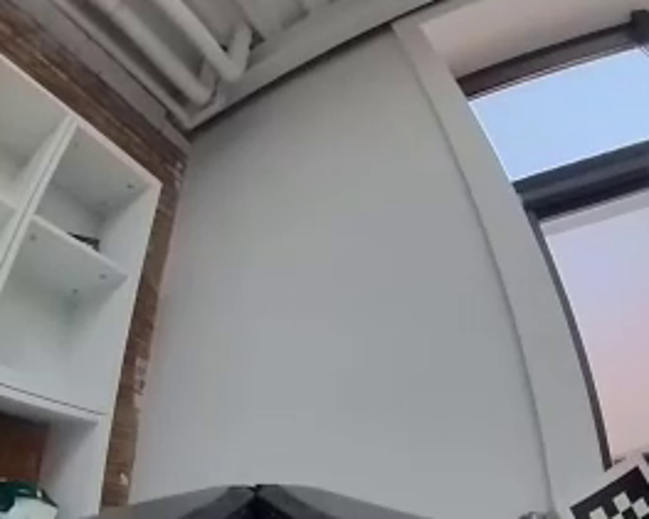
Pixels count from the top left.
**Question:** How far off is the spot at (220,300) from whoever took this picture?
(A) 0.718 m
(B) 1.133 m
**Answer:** B

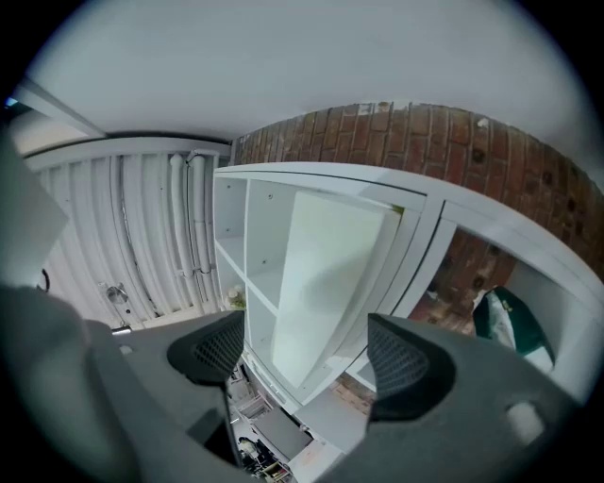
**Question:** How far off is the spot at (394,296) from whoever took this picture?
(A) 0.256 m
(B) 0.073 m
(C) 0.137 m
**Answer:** C

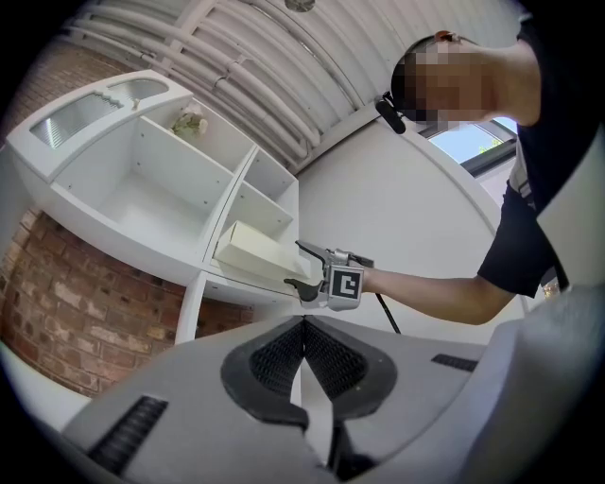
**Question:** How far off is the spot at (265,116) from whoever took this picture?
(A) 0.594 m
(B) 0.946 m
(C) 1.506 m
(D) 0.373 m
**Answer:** B

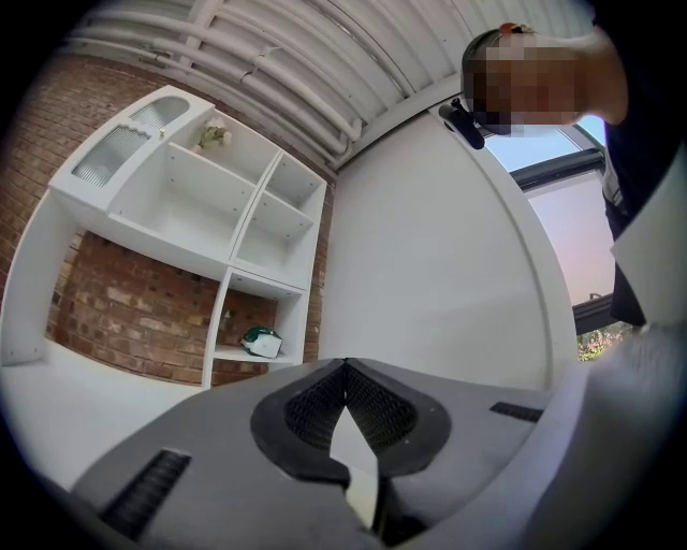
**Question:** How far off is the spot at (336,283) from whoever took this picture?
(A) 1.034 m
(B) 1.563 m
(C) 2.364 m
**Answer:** A

